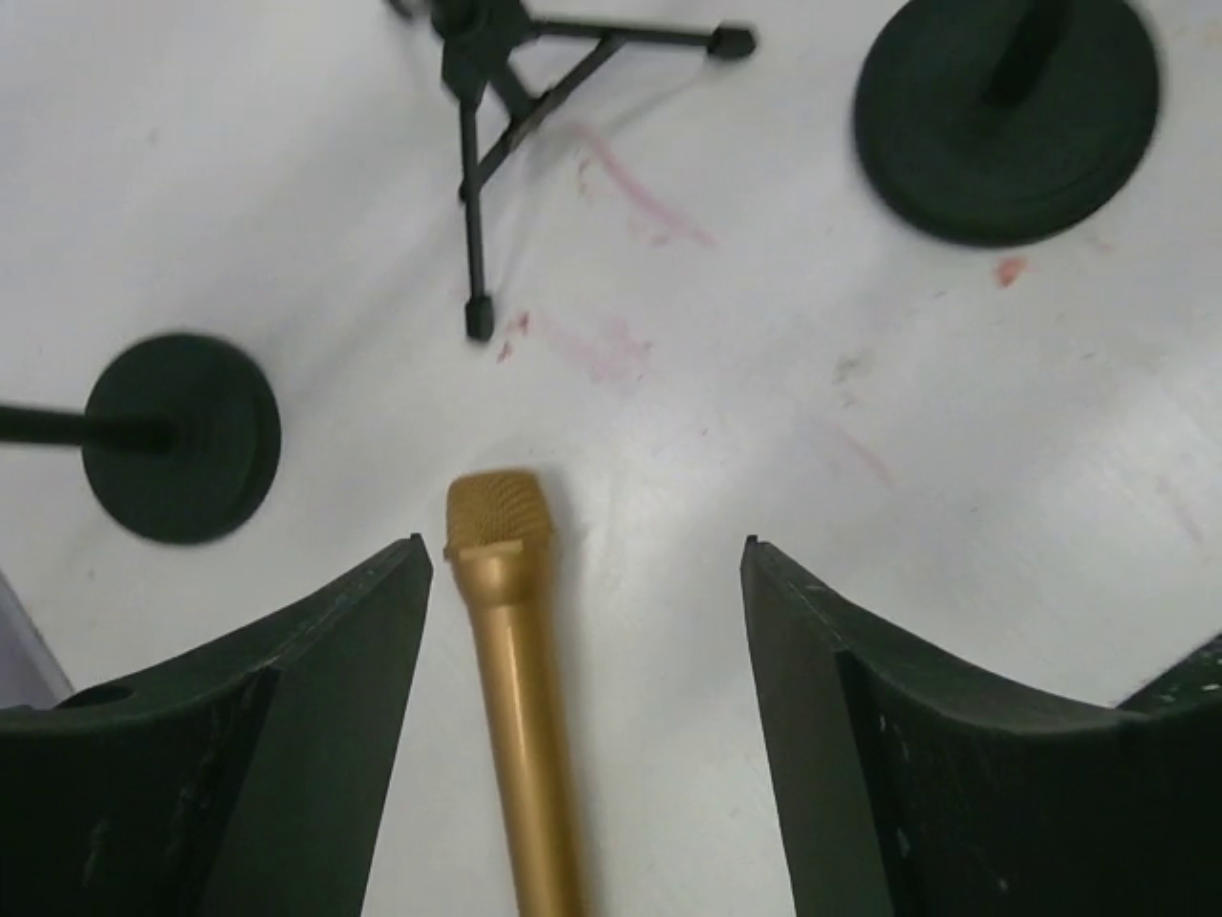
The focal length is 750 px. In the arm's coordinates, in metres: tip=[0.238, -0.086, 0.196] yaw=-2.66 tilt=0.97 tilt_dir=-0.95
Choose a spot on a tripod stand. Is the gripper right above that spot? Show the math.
Tripod stand: at (501, 77)
Where the gripper would land: (688, 541)
Offset right in the image: about -0.066 m
Offset up in the image: about 0.187 m
Image right, in the arm's axes = (cos(yaw), sin(yaw)) = (cos(-2.66), sin(-2.66)) = (-0.886, -0.463)
Image up, in the arm's axes = (-sin(yaw), cos(yaw)) = (0.463, -0.886)
Move = offset right * image right + offset up * image up = -0.066 * (-0.886, -0.463) + 0.187 * (0.463, -0.886) = (0.145, -0.135) m
Target = tip + move = (0.238, -0.086) + (0.145, -0.135) = (0.383, -0.221) m
Distance to move = sqrt(0.145^2 + (-0.135)^2) = 0.198 m
Lined up (within 0.02 m)? 0.198 >= 0.02, so no
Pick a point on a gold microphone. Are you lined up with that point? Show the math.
Gold microphone: at (516, 707)
Where the gripper would land: (688, 541)
Offset right in the image: about -0.069 m
Offset up in the image: about -0.068 m
Image right, in the arm's axes = (cos(yaw), sin(yaw)) = (cos(-2.66), sin(-2.66)) = (-0.886, -0.463)
Image up, in the arm's axes = (-sin(yaw), cos(yaw)) = (0.463, -0.886)
Move = offset right * image right + offset up * image up = -0.069 * (-0.886, -0.463) + (-0.068) * (0.463, -0.886) = (0.030, 0.092) m
Target = tip + move = (0.238, -0.086) + (0.030, 0.092) = (0.268, 0.006) m
Distance to move = sqrt(0.030^2 + 0.092^2) = 0.097 m
Lined up (within 0.02 m)? 0.097 >= 0.02, so no
